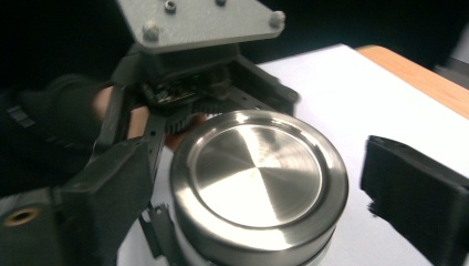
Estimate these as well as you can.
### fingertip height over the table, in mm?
177 mm

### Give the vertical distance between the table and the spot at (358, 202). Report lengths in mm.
0 mm

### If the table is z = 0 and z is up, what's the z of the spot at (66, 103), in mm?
145 mm

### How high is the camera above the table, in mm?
261 mm

